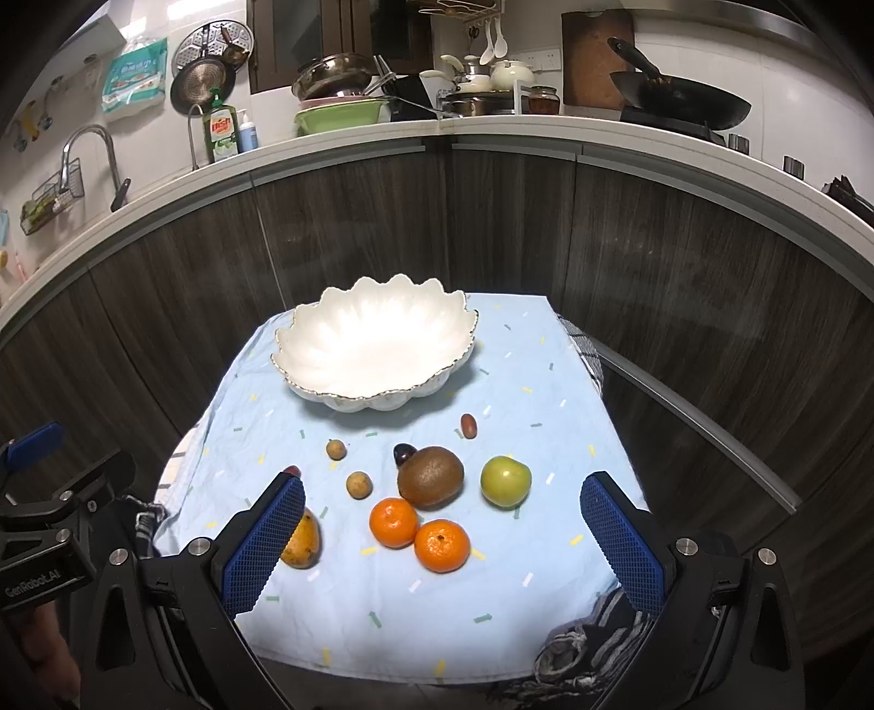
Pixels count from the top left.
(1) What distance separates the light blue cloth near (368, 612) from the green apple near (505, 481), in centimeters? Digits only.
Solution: 16.7
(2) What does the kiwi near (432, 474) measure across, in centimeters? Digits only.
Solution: 6.0
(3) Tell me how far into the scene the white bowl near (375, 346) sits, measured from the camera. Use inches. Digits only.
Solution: 20.0
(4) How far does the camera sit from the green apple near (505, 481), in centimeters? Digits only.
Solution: 28.2
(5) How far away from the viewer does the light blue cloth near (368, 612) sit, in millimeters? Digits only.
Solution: 227
